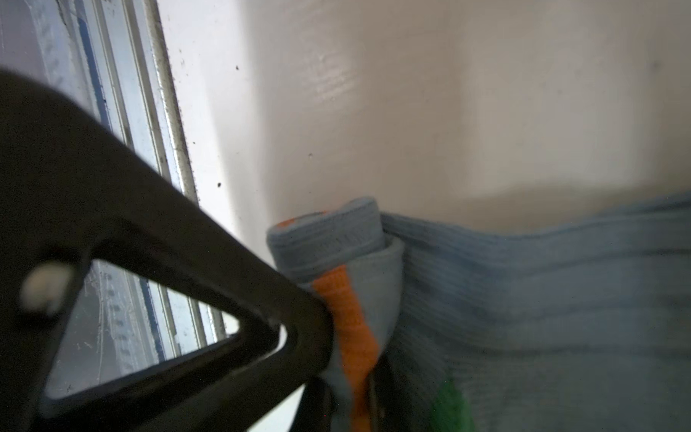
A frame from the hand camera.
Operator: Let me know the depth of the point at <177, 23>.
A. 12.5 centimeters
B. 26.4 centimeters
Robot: A.
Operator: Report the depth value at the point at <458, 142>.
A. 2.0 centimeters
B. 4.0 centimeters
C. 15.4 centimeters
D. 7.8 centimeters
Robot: D.
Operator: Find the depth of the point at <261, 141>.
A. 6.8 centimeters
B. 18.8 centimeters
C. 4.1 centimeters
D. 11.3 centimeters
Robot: D.
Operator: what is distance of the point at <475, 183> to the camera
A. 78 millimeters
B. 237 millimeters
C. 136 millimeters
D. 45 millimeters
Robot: A.
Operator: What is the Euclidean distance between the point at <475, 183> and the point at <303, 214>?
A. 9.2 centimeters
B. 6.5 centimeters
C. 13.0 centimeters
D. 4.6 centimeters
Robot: B.
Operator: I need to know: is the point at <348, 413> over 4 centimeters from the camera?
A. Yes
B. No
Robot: A.
